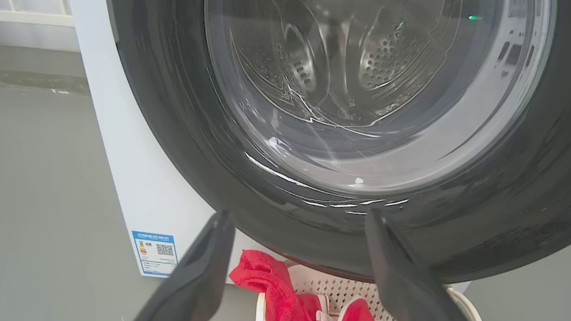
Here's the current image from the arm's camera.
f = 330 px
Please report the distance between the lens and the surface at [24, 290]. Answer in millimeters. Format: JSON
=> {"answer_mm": 550}
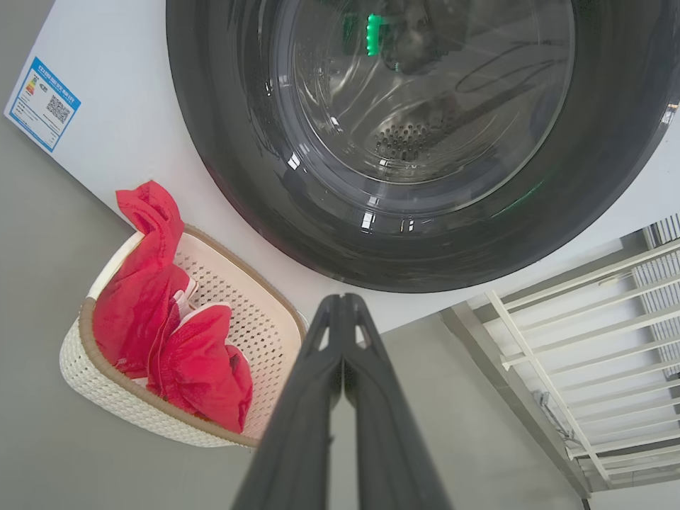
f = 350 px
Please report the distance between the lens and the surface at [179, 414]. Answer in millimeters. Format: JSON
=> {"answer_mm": 388}
